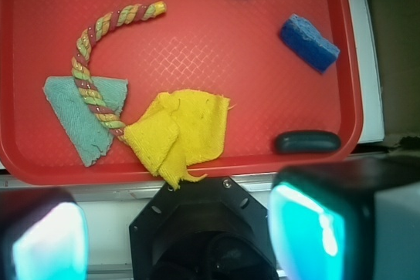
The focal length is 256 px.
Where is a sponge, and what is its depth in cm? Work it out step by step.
Position in the image: (310, 43)
Edges: (286, 22), (331, 64)
Apparent size = √((331 - 286)² + (64 - 22)²) = 62 px
True size ≈ 6.5 cm
Depth = focal length × true size / apparent size = 256 × 6.5 / 62 = 26.8 cm
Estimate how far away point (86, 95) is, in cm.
25.5
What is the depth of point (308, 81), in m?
0.275
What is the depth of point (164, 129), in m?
0.240
